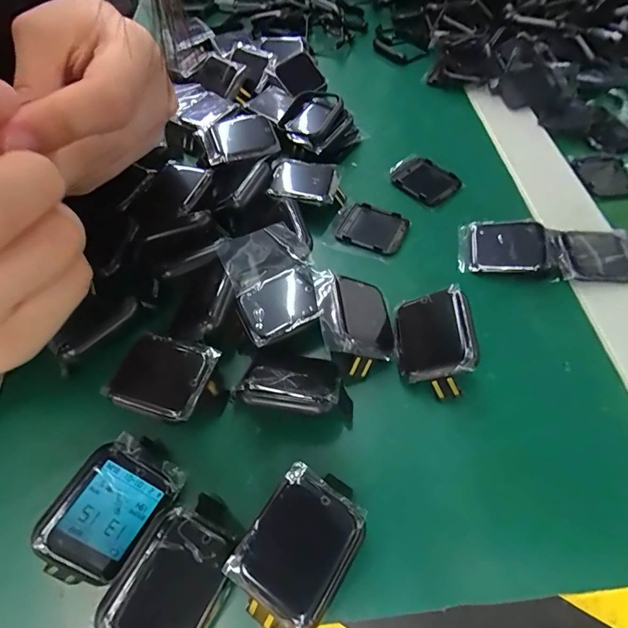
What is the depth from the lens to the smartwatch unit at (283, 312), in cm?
19.1
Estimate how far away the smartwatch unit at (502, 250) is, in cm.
21.9
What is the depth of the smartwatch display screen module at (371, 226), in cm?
23.7
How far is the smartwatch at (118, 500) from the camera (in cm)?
15.1
